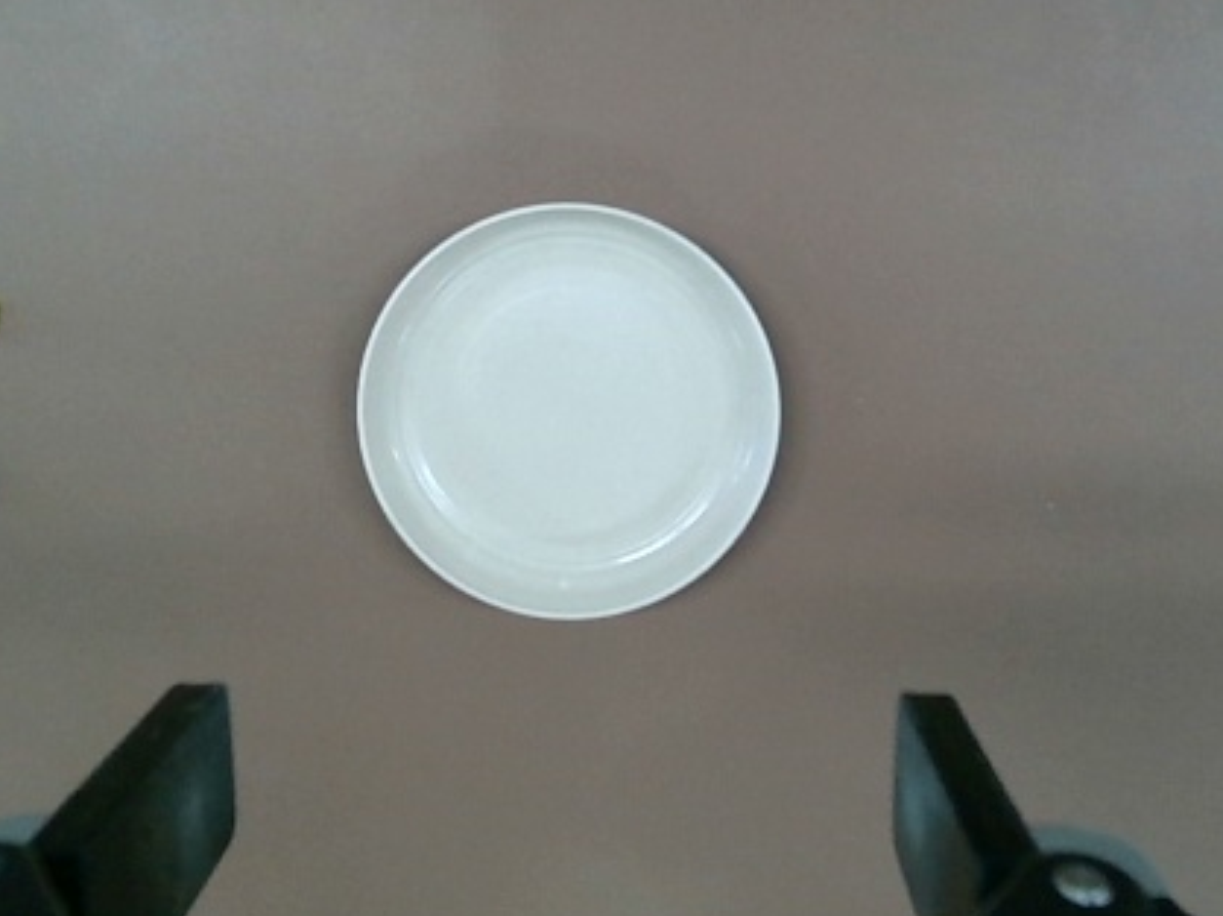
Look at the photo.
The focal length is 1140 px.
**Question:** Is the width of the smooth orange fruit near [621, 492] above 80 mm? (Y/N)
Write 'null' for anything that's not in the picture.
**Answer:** null

